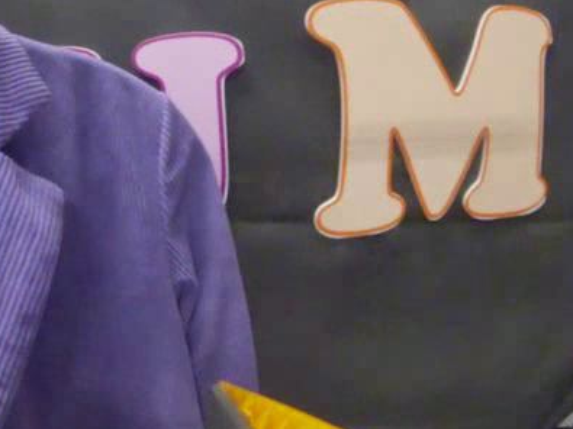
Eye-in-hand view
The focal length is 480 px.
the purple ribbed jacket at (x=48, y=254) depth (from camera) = 7.4 inches
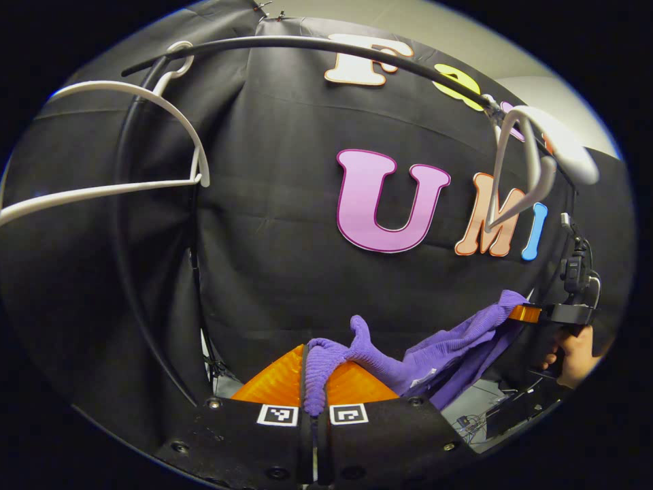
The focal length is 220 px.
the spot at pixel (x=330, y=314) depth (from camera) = 23.0 inches
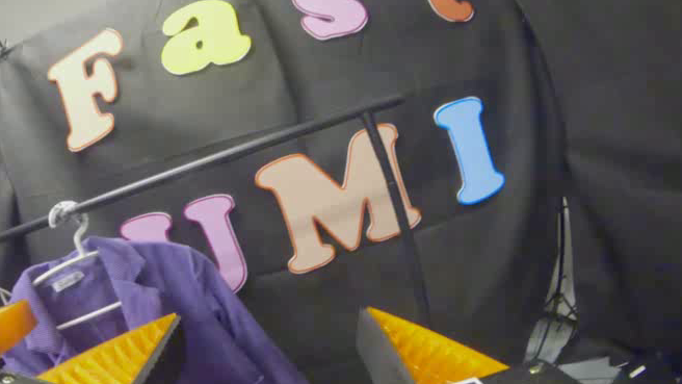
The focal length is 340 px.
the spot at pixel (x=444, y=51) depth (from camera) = 32.4 inches
